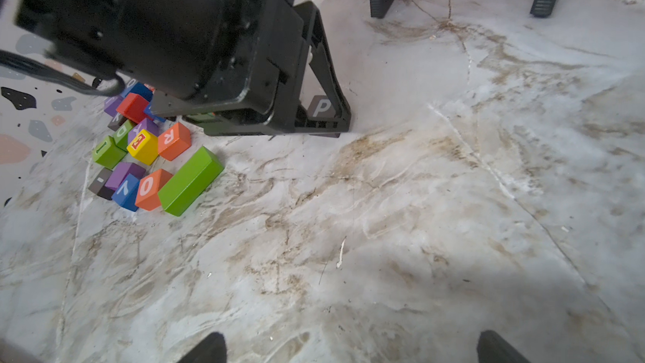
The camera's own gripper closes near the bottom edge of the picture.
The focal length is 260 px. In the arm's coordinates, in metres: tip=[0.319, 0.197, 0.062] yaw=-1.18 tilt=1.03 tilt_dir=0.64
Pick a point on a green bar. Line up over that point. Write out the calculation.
Green bar: at (191, 180)
Going straight down, the gripper lands at: (389, 350)
Offset right in the picture ≈ -0.171 m
Offset up in the picture ≈ 0.123 m
Picture right, in the arm's axes = (cos(yaw), sin(yaw)) = (cos(-1.18), sin(-1.18)) = (0.381, -0.925)
Picture up, in the arm's axes = (-sin(yaw), cos(yaw)) = (0.925, 0.381)
Move = offset right × picture right + offset up × picture up = -0.171 × (0.381, -0.925) + 0.123 × (0.925, 0.381) = (0.049, 0.205) m
Goal = tip + move = (0.319, 0.197) + (0.049, 0.205) = (0.368, 0.402) m
Distance to move = √(0.049² + 0.205²) = 0.211 m
Lined up before the move (within 0.02 m)? 0.211 ≥ 0.02, so no
